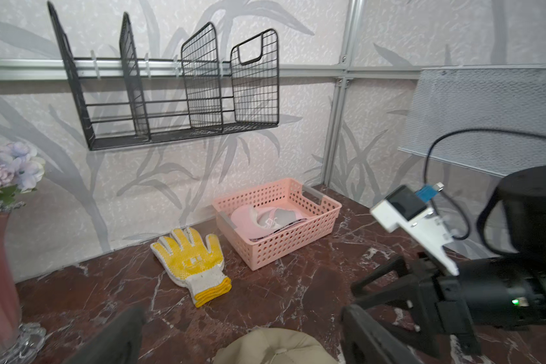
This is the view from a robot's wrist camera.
1. offset fingertips→the beige fabric at x=277, y=358, gripper frame, all three axes
Measure in inches.
1.6 inches to the right, 6.8 inches down and 3.0 inches forward to reach the beige fabric at x=277, y=358.
2. I want to know the distance between the gripper fingertips and the yellow glove at x=193, y=264. Measure in inches.
About 16.9 inches straight-line.
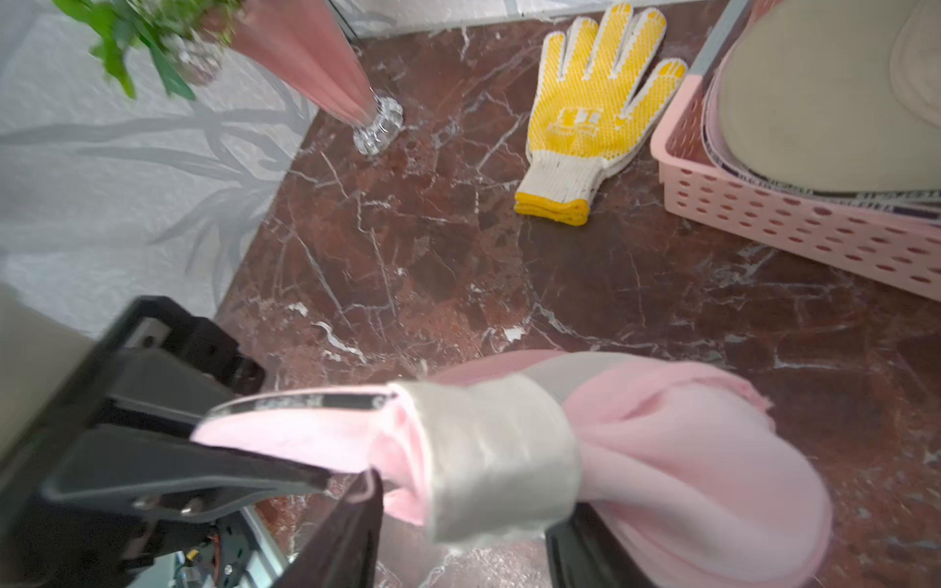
3. offset fingertips→the basket at x=851, y=235, gripper frame, all three axes
Measure in inches.
9.2 inches to the right, 1.2 inches up and 5.2 inches forward to reach the basket at x=851, y=235.
4. I want to know the distance between the gripper fingertips and the yellow glove at x=593, y=119. Measure in inches.
About 14.1 inches straight-line.
